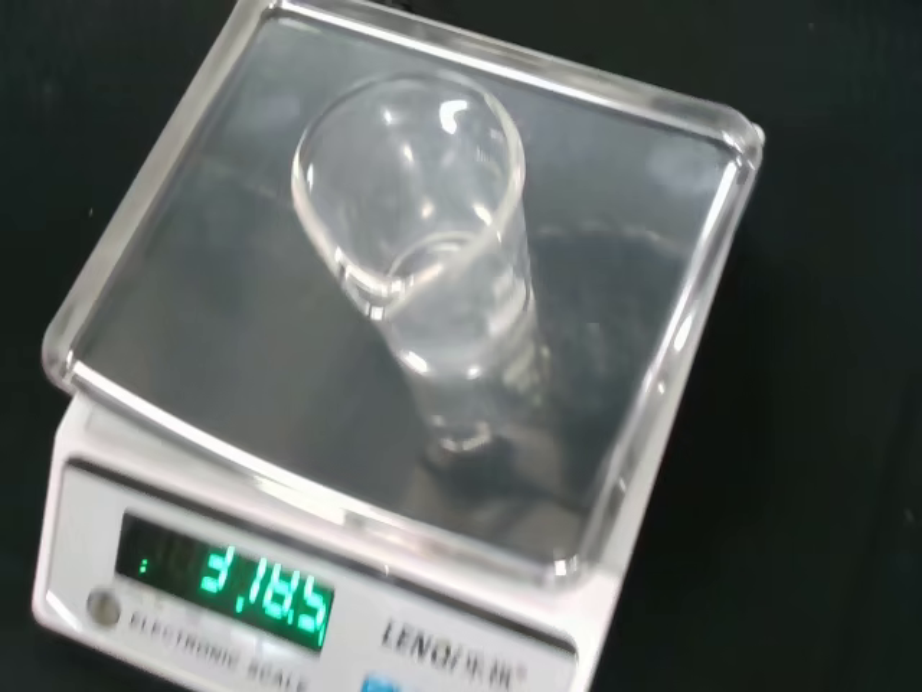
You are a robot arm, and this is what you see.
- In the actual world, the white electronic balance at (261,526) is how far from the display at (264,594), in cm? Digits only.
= 2.3
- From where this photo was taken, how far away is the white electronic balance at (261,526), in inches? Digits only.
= 11.0
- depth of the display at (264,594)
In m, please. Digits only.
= 0.284
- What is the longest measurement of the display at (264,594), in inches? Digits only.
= 3.0
